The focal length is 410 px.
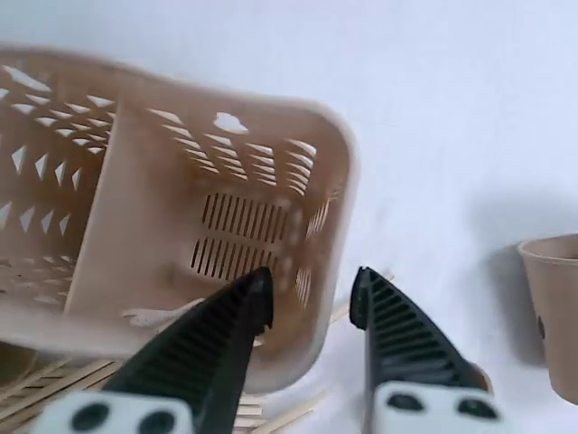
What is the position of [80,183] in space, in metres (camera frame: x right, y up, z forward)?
(-0.120, 0.019, 0.226)

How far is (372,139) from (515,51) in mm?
111

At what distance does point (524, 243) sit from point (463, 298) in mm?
53

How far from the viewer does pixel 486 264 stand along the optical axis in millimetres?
265

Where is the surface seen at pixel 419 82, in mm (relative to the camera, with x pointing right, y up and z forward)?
(80, 89, 270)

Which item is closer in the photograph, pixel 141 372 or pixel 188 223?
pixel 141 372

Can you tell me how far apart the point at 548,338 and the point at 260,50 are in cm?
25.2

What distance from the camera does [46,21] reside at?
26.9 cm

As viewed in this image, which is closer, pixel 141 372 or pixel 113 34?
pixel 141 372

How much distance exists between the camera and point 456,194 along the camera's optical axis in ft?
0.88

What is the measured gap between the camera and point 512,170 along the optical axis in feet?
0.88

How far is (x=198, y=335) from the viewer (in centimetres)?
9.8

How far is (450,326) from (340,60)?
188 mm

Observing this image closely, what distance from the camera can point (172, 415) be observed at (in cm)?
7.4

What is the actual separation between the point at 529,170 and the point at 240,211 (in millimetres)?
190

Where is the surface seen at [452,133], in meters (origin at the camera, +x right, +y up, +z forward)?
(0.102, 0.055, 0.269)

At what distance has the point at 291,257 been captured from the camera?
24.9cm

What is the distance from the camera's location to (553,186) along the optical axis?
268mm

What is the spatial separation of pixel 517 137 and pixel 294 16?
6.56 inches

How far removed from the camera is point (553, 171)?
0.27 m
